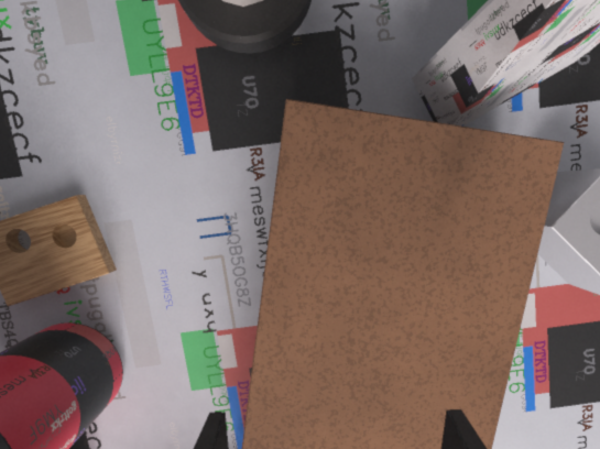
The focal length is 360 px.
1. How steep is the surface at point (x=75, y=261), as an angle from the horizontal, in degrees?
0
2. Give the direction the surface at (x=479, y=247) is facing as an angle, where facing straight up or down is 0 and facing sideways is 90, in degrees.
0
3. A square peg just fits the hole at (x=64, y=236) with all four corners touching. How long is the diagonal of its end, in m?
0.017
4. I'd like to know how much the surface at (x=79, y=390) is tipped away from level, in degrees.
90
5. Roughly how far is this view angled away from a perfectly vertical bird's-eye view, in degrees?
5
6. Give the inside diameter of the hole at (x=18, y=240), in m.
0.017
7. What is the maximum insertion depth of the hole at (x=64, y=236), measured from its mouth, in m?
0.008
